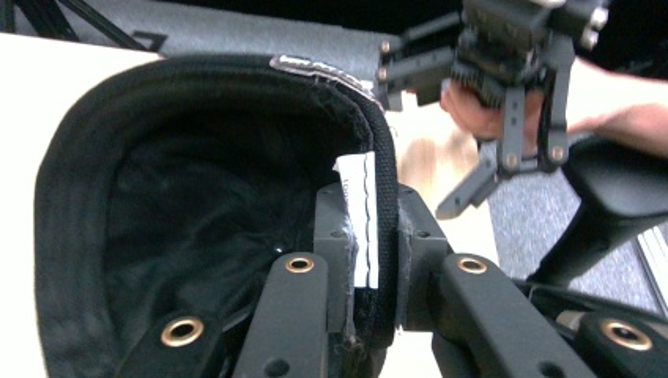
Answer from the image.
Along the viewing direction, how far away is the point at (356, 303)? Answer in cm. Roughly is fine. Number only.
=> 9
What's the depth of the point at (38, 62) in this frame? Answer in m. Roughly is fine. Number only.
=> 0.34
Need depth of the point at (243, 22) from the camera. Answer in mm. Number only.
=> 1515
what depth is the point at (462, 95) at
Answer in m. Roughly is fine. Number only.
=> 0.23
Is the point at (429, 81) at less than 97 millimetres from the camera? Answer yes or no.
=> No
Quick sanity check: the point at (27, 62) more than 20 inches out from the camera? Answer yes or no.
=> No
